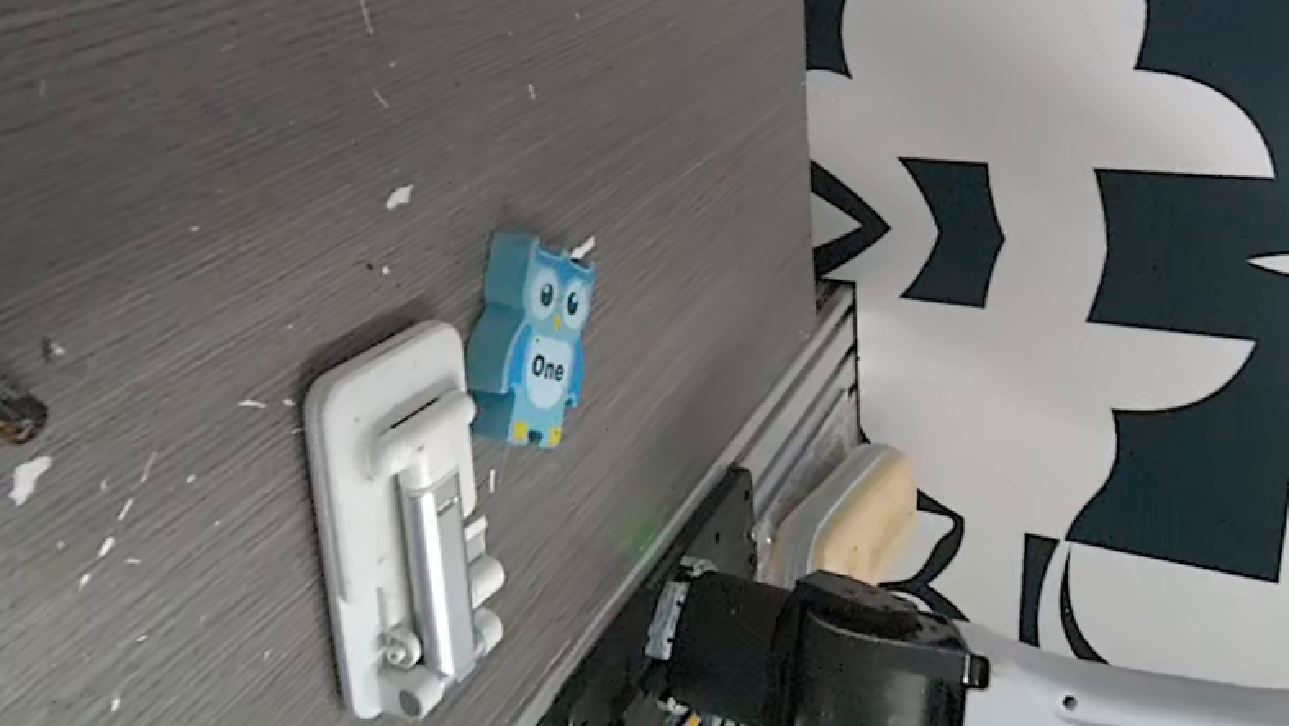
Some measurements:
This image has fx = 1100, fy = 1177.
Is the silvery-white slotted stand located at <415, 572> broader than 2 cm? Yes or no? Yes.
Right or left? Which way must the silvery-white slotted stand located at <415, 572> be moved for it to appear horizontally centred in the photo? Right.
